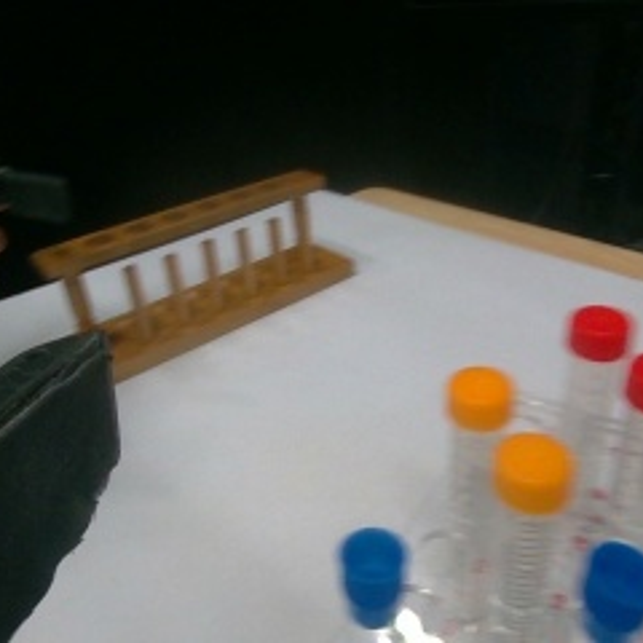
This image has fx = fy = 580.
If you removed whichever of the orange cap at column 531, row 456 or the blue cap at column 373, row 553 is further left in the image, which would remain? the orange cap
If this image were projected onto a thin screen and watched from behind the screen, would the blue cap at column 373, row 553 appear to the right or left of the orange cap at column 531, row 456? right
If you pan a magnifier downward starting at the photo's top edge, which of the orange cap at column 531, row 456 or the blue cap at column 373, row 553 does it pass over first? the orange cap
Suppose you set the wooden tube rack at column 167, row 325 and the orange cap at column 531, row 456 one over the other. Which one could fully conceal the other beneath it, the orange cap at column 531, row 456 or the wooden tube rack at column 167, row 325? the wooden tube rack
